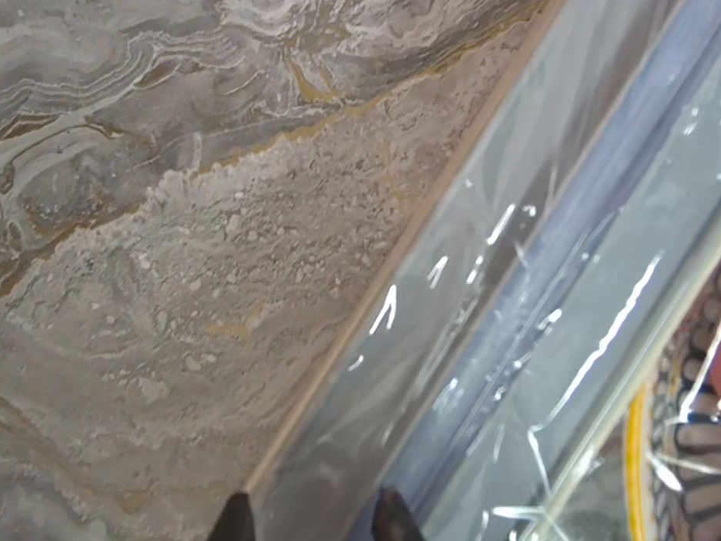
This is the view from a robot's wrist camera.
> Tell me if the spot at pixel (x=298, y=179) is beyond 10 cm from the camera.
Yes.
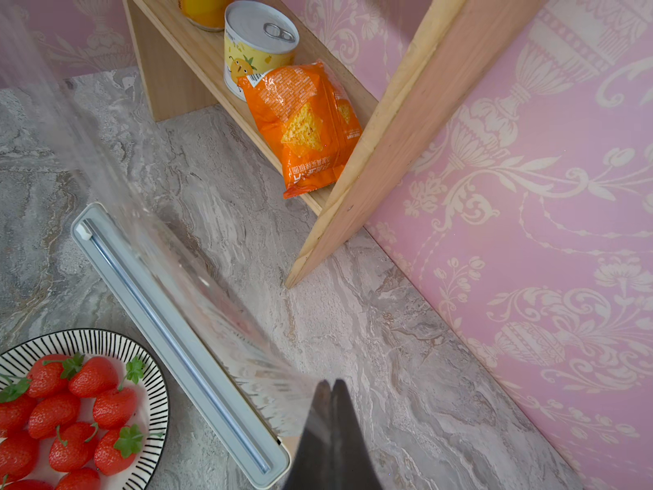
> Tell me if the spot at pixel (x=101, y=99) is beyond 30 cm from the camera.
Yes.
